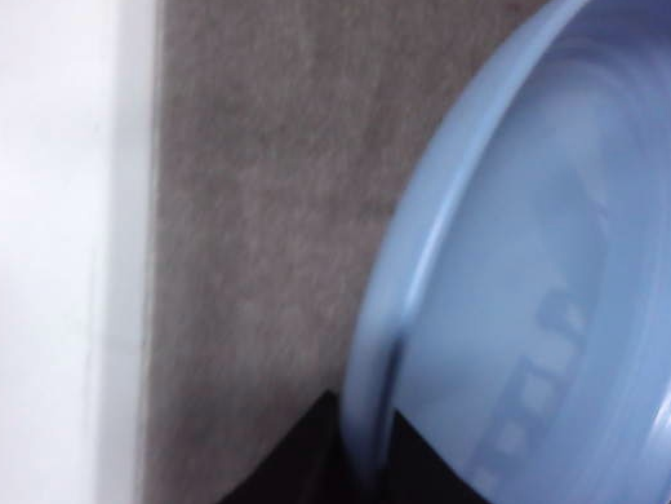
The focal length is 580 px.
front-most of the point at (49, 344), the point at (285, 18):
point at (49, 344)
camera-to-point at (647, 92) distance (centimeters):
17.3
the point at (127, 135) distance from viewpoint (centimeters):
20.2
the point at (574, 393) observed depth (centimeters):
19.7
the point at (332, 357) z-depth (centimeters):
22.0
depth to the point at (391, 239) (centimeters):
9.8
